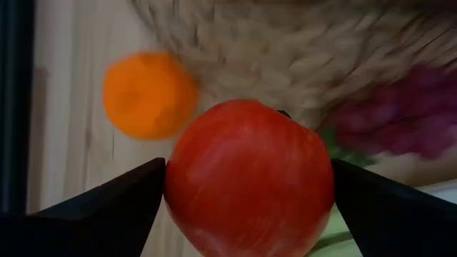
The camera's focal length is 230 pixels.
- Would nudging the orange located at (148,96) a little to the right in the camera's view make the gap between the orange located at (148,96) and the gripper larger or smaller?
= smaller
- To pass between the red apple located at (249,178) and the orange located at (148,96) without going around either, which side of the red apple located at (249,178) should the fingers skim past, left or right?
= left
- A robot reported the orange located at (148,96) as the more distant object compared with the red apple located at (249,178). Was that report accurate?
= yes
